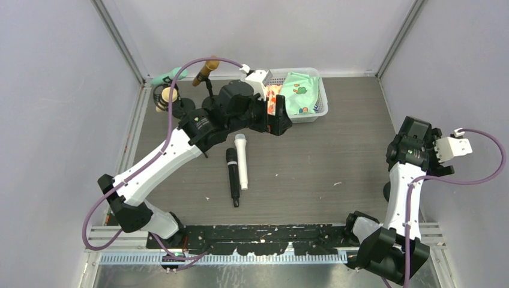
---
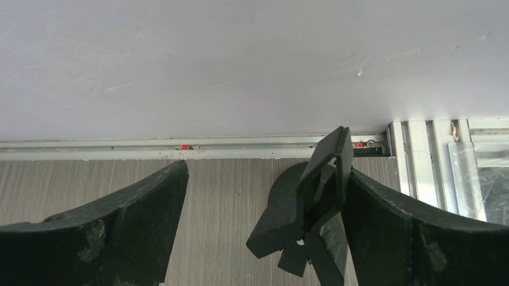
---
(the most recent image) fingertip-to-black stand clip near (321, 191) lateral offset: right by 27 millimetres
